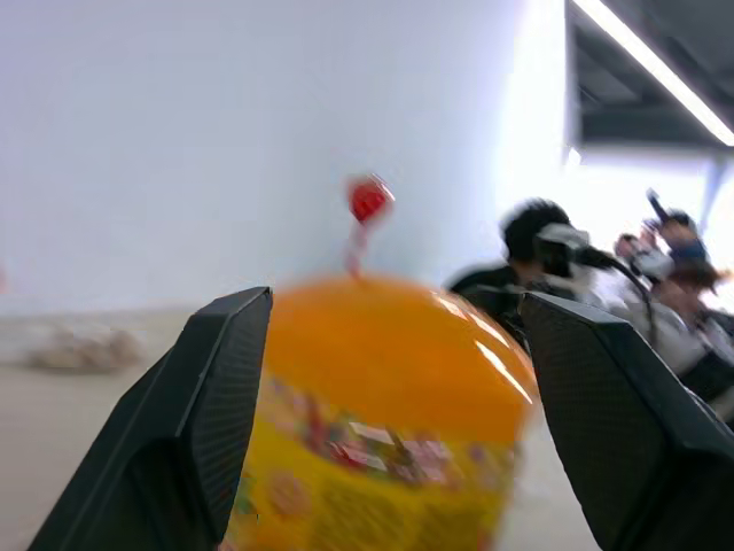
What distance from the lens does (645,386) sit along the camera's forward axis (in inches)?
2.48

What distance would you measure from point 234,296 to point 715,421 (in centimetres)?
8.1

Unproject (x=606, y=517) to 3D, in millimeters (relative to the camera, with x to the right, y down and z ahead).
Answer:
(37, 37, 69)

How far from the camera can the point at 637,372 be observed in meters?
0.07

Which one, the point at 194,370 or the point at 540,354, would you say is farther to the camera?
the point at 540,354

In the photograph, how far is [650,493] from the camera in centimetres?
6.1

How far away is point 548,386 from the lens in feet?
0.29

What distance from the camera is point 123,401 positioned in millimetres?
63

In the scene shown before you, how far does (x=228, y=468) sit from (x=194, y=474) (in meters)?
0.01

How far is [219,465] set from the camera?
0.07 metres

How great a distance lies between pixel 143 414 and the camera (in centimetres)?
6.0

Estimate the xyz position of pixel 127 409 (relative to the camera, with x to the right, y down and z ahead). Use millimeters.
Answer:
(-33, 18, 61)

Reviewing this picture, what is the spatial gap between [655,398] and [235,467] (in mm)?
66

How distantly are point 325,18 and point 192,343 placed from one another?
0.88 metres

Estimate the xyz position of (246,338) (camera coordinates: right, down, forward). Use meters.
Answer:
(-0.022, 0.011, 0.083)

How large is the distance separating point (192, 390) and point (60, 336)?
505 millimetres

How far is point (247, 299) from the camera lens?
0.291 feet

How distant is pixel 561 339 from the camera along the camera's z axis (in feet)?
0.28

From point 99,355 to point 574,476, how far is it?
1.602 ft
